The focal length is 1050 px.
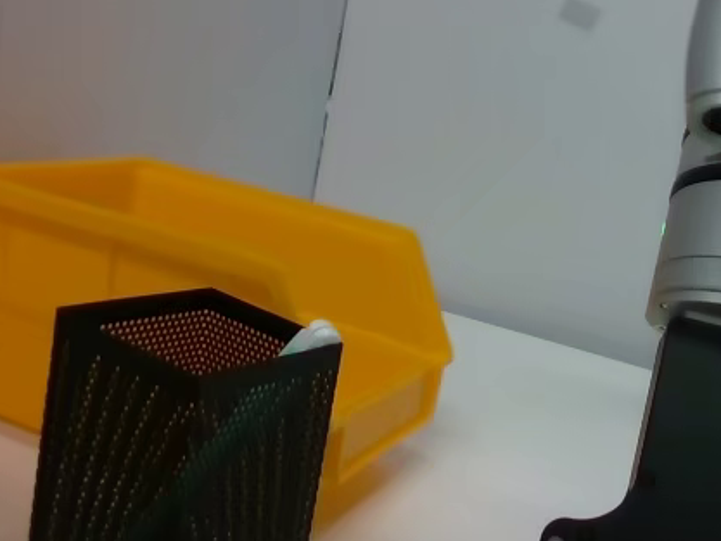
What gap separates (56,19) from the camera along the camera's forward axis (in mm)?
585

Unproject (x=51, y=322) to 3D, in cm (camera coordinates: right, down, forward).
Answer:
(-14.5, 2.4, 50.8)

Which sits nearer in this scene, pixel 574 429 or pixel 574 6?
pixel 574 429

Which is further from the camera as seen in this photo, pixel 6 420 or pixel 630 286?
pixel 630 286

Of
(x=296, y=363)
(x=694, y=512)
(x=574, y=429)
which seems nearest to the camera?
(x=694, y=512)

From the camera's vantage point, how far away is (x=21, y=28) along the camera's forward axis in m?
0.563

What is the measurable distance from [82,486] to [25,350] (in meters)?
0.171

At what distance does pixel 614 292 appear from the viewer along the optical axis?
33.80 inches

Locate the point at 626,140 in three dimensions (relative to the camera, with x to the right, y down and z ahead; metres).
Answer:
(0.214, -0.104, 0.833)

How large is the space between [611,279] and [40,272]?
50.1cm

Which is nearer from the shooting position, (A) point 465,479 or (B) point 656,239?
(A) point 465,479

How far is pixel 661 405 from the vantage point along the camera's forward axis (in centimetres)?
29.3

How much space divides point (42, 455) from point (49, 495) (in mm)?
14

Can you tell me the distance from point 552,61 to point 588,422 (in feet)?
1.042

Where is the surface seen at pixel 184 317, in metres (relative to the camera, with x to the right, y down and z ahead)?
(-0.068, 0.018, 0.413)

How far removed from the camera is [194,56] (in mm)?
715

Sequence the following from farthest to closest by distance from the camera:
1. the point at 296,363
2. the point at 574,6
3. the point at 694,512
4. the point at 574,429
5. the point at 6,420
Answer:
the point at 574,6
the point at 574,429
the point at 6,420
the point at 296,363
the point at 694,512

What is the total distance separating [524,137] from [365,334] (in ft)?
1.169

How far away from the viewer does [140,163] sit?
623 millimetres

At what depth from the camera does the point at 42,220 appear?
19.49 inches

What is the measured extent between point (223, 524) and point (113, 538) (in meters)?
0.036

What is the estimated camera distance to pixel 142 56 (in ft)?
2.171

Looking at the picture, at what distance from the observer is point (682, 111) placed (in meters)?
0.813
